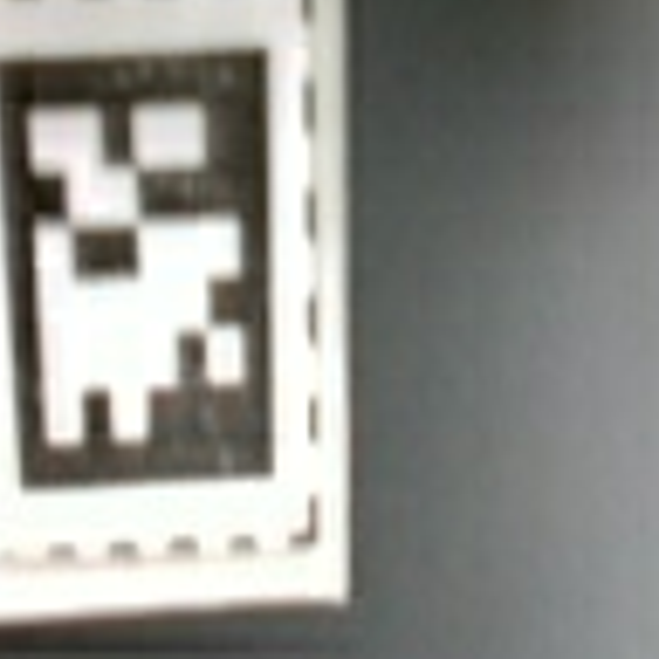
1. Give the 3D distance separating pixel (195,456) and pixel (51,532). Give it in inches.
0.5 in
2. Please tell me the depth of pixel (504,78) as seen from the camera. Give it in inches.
4.3 in
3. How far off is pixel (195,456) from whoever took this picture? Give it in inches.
3.3 in
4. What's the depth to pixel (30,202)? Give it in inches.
3.1 in
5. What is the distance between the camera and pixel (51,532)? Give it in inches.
3.4 in
